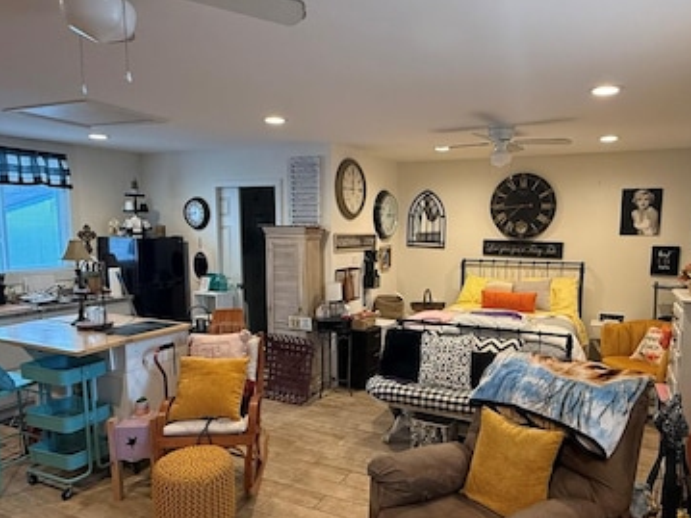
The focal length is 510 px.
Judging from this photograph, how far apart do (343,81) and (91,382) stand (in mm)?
2550

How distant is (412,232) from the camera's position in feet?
22.3

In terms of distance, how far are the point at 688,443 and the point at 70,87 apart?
4.22 m

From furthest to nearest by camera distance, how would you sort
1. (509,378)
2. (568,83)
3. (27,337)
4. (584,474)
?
(27,337)
(568,83)
(509,378)
(584,474)

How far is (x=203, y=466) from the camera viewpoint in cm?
266

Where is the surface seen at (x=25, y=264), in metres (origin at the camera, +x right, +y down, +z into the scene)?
(-3.20, 0.08, 5.51)

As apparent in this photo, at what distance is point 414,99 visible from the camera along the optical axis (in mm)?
3314

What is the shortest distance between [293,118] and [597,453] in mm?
3197

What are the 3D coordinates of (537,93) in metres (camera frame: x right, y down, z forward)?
(1.20, -1.01, 3.07)

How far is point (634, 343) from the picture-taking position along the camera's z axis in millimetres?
4536

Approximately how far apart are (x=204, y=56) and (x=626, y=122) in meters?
3.17

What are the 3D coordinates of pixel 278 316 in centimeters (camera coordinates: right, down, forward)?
(-67, 62, 532)

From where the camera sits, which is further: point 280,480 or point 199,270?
point 199,270

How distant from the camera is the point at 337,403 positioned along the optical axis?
4.77m

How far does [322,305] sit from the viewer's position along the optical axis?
5227mm

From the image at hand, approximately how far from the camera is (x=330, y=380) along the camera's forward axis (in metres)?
5.26

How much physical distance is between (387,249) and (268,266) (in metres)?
1.85

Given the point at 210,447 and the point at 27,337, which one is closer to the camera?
the point at 210,447

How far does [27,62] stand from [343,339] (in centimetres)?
337

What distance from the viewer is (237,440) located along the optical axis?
119 inches

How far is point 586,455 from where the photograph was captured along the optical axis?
6.45 feet

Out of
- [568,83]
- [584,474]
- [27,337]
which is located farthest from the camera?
[27,337]

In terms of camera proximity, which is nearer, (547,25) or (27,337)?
(547,25)
